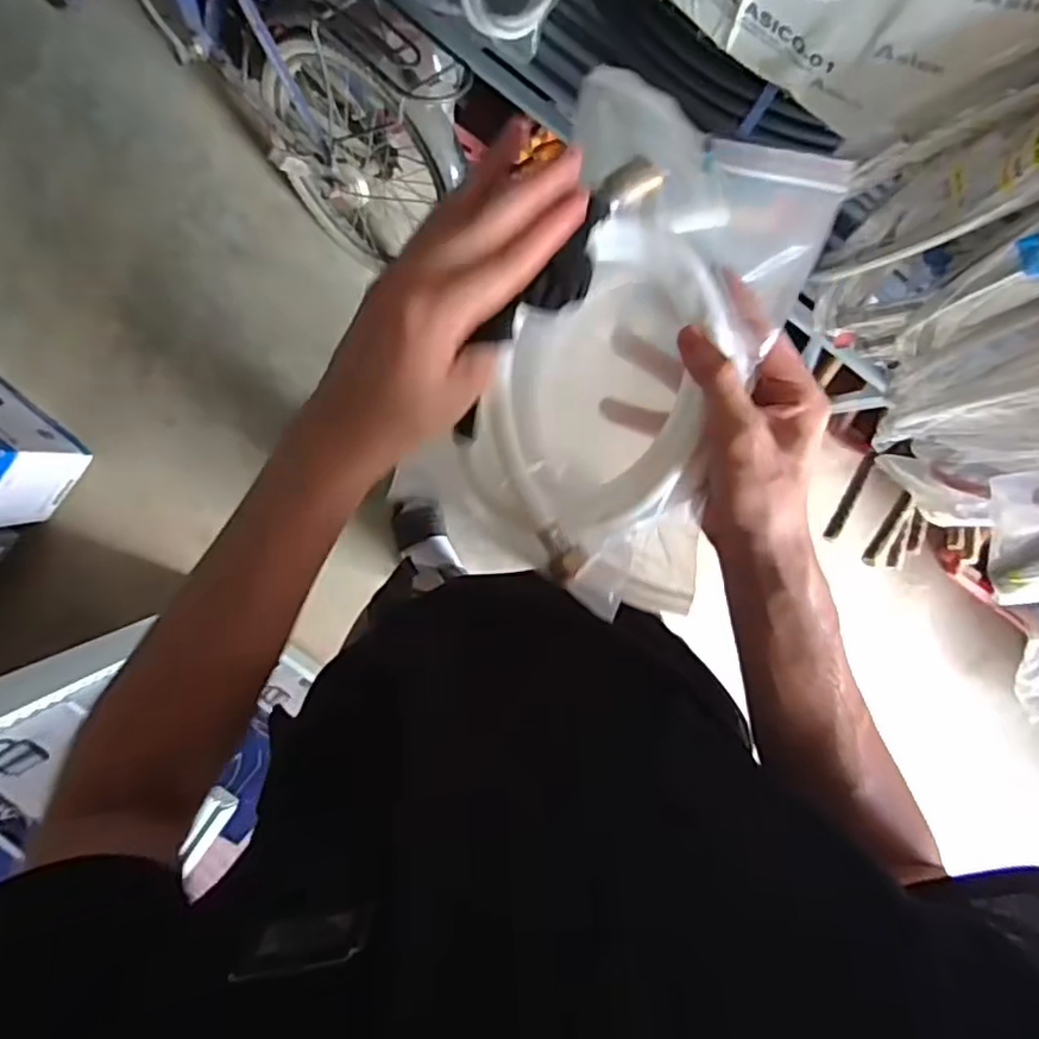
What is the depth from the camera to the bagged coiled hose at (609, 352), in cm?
39.0
